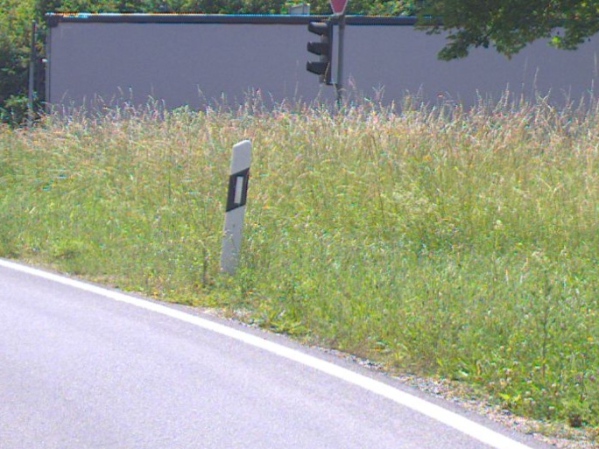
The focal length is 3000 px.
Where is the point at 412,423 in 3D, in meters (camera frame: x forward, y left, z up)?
(12.63, -0.48, -0.83)

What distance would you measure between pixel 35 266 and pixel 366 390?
870 centimetres

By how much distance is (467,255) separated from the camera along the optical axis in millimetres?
23173

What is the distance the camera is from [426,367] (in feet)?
51.0

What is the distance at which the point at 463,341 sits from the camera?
15517 mm

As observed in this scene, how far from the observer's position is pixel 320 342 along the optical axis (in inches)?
650

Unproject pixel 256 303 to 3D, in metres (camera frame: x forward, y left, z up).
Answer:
(19.22, 0.28, -0.50)

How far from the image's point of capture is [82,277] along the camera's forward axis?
69.6ft

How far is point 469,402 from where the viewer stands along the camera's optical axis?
1364cm

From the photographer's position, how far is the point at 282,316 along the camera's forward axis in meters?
17.6

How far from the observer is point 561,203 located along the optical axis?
23.5 metres

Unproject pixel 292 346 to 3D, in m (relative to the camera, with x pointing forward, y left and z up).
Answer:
(15.96, 0.04, -0.64)

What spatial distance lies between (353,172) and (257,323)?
992 cm

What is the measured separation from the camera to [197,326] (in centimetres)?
1731

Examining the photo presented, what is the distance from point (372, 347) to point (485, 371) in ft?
4.73
